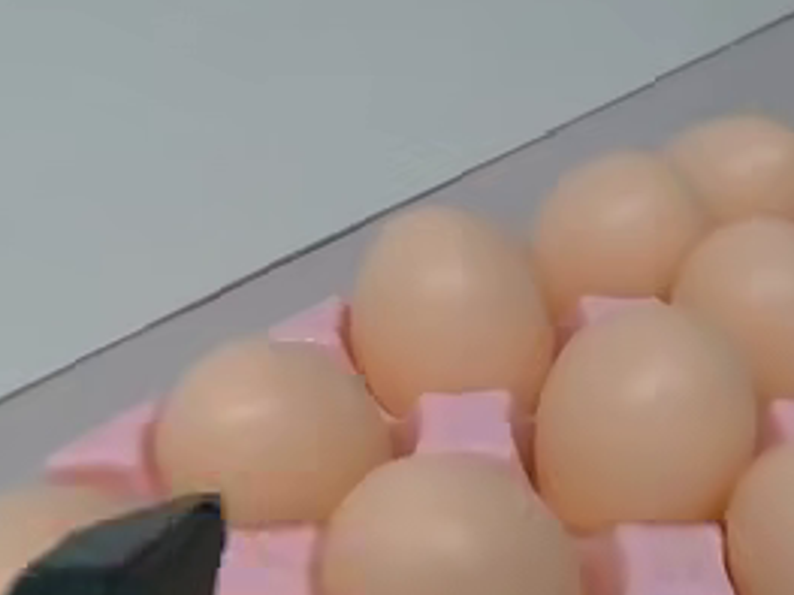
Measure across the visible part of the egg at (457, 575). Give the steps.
True size ≈ 4.0 cm
Edges: (317, 580), (577, 571)
Apparent size = √((577 - 317)² + (580 - 571)²) = 260 px
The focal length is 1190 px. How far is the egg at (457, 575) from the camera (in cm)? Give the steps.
Distance from the camera = focal length × true size / apparent size = 1190 × 4.0 / 260 = 18.3 cm
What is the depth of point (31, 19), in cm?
40.0
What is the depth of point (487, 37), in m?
0.410
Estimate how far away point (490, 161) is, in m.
0.346
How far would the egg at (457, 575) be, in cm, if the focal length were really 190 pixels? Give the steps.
Distance from the camera = focal length × true size / apparent size = 190 × 4.0 / 260 = 2.9 cm
